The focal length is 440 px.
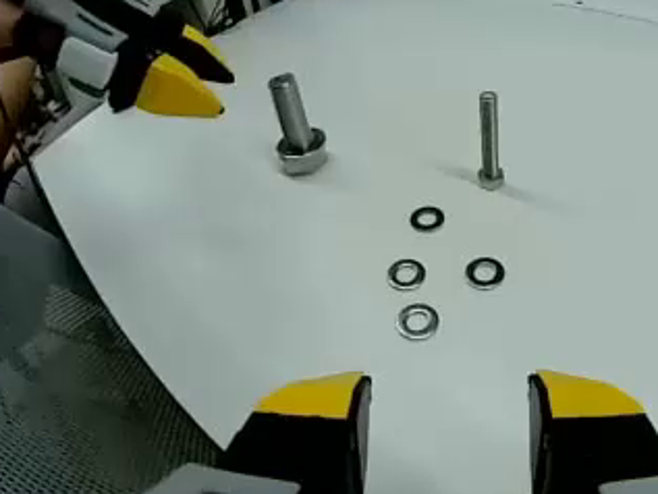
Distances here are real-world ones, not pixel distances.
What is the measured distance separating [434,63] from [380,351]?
29.6cm

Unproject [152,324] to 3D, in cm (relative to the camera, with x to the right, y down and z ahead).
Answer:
(-10.7, 4.8, 24.4)

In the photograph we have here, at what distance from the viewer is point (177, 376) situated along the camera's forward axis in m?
0.215

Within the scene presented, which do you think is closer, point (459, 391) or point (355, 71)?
point (459, 391)

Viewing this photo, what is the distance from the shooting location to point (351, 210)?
266mm

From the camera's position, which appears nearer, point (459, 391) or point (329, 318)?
point (459, 391)

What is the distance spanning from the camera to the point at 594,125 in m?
0.261

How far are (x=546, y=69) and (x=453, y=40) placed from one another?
12.0cm

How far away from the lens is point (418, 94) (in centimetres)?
34.2

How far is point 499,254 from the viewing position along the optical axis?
0.213 metres

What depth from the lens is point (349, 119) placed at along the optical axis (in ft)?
1.118

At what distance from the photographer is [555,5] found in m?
0.436

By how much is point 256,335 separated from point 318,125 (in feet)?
0.630

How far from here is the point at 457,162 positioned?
0.271m

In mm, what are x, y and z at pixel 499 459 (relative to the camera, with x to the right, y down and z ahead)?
(60, 86, 147)

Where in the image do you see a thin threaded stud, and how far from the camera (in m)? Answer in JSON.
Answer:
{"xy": [488, 144], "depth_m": 0.228}

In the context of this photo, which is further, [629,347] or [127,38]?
[127,38]

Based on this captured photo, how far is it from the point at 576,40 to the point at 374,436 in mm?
414
